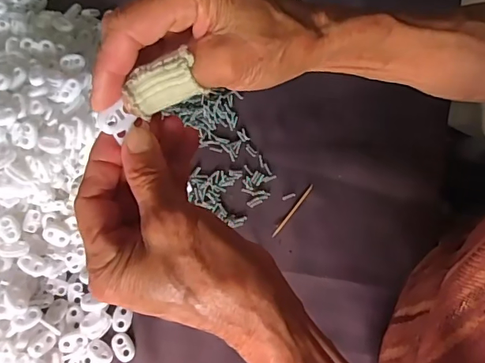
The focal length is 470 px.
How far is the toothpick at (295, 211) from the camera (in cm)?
42.0
